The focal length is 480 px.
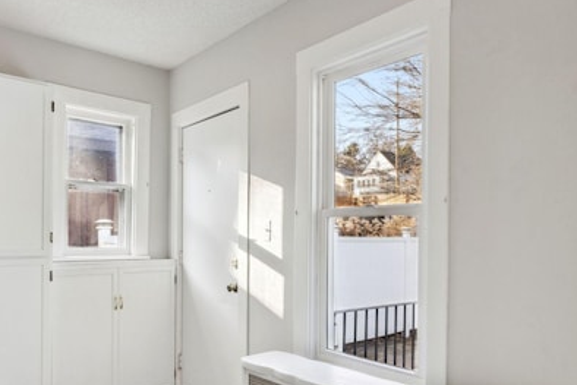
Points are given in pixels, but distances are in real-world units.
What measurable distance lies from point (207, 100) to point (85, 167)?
108 centimetres

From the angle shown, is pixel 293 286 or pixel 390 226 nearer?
pixel 390 226

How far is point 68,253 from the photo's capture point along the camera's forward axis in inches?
139

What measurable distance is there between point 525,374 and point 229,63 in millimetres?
2699

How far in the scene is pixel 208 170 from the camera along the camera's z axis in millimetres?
3681

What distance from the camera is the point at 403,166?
2322 millimetres

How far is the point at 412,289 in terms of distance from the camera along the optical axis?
2.20m

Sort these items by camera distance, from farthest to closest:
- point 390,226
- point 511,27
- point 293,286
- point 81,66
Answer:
point 81,66 > point 293,286 > point 390,226 > point 511,27

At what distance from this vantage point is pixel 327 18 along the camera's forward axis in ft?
8.87

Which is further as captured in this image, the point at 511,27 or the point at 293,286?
the point at 293,286

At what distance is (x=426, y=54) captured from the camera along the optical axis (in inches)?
85.9

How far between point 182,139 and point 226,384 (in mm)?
1980

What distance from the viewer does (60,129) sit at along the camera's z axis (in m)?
3.56

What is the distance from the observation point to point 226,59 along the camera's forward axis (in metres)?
3.50

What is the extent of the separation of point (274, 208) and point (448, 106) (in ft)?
4.25

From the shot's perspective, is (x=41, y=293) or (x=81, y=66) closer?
(x=41, y=293)

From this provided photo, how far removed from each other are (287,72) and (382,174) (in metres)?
0.95

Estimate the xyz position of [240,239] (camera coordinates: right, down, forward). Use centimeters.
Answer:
(-32, 33, 325)

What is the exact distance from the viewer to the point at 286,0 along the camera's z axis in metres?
2.97

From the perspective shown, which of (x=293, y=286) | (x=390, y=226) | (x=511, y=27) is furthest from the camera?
(x=293, y=286)

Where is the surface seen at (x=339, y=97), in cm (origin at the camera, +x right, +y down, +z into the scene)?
(28, -52, 270)

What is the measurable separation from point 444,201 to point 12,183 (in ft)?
8.61

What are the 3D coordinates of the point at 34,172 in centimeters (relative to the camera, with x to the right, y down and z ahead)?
(-165, -12, 315)
